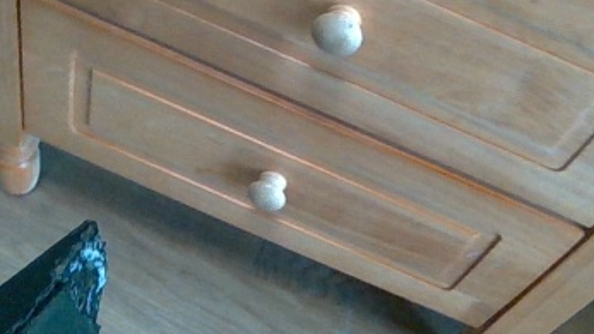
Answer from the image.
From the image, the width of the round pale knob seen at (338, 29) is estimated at 0.9 inches.
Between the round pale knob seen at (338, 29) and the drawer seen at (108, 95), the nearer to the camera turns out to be the round pale knob.
